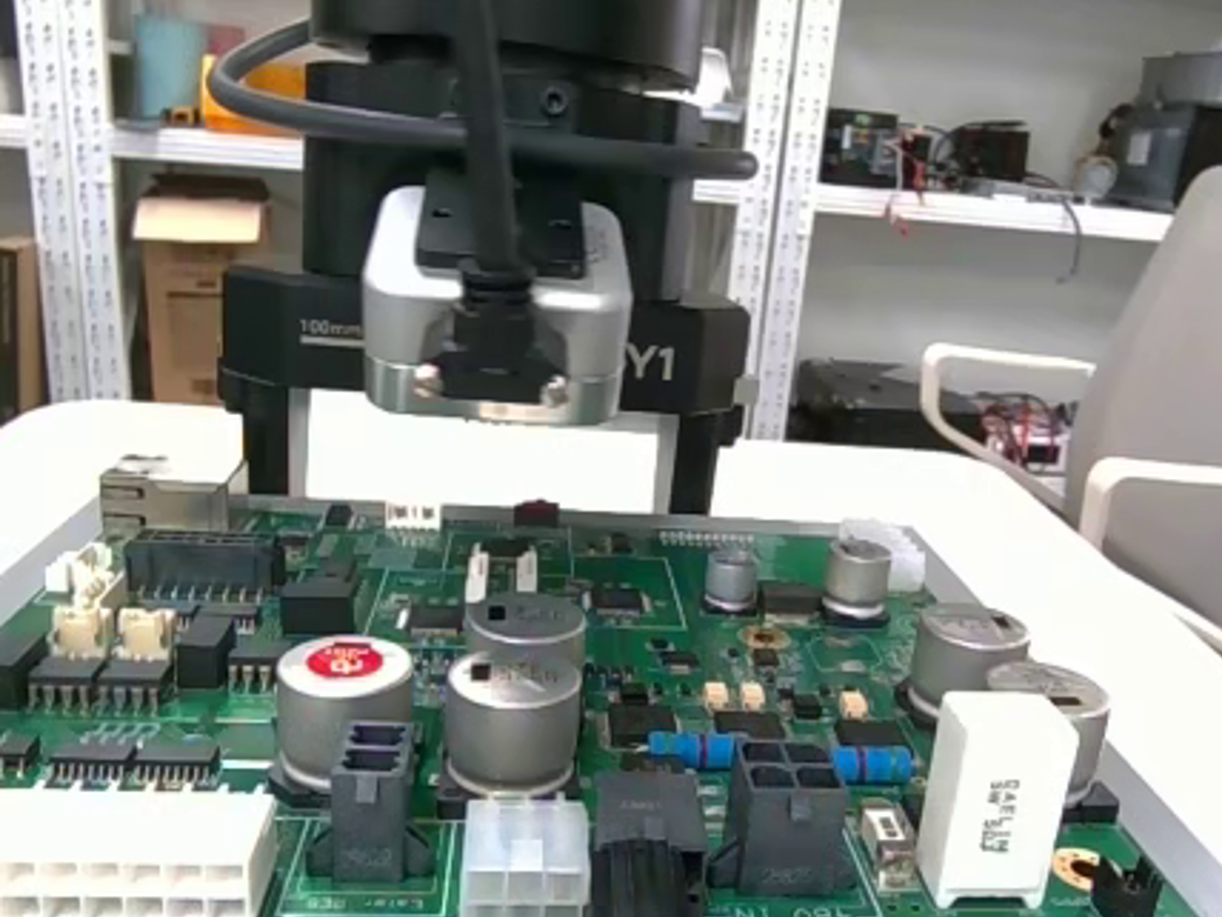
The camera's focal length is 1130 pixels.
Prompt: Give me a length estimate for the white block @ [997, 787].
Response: Around 29 millimeters.

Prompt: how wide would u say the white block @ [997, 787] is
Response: Around 17 millimeters.

